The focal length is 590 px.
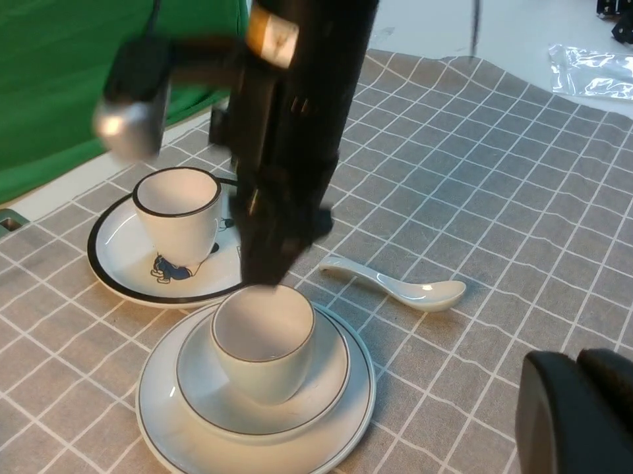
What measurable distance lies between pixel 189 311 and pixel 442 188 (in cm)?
32.7

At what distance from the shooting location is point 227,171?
0.71 metres

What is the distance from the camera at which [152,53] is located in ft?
0.92

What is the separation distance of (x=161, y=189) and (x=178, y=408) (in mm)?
205

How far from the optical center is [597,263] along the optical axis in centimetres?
59.6

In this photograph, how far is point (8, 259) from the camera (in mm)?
586

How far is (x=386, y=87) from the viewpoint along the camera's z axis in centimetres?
88.5

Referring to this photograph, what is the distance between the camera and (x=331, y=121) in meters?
0.29

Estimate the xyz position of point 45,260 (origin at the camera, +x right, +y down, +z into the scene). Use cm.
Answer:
(-26.0, 2.3, 58.5)

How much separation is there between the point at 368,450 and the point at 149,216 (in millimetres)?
262

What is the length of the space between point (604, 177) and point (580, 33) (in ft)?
1.51

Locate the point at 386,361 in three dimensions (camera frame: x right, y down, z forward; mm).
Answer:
(59, 105, 500)

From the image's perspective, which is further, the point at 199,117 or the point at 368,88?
the point at 368,88

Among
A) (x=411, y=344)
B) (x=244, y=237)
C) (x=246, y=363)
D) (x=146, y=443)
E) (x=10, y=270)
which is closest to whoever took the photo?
(x=244, y=237)

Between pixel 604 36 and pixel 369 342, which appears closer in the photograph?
pixel 369 342

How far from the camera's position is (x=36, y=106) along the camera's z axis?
0.65 m

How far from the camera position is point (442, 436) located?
0.45m

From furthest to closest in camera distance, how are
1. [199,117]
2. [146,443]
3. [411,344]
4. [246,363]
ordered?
[199,117]
[411,344]
[146,443]
[246,363]

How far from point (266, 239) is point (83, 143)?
1.550 feet

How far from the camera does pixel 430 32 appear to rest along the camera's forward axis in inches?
40.95

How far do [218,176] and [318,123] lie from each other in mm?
430

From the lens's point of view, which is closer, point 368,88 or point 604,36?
point 368,88

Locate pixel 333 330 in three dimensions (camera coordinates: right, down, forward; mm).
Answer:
(14, 79, 498)
